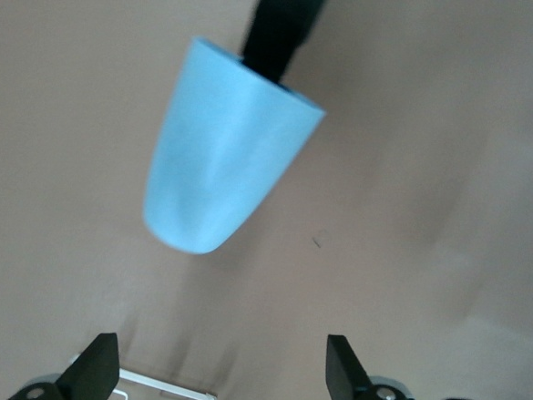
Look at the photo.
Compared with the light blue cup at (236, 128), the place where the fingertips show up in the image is lower.
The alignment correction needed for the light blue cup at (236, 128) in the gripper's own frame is 0.6 centimeters to the right and 10.9 centimeters up.
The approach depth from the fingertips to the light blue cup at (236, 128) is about 3.0 centimeters.
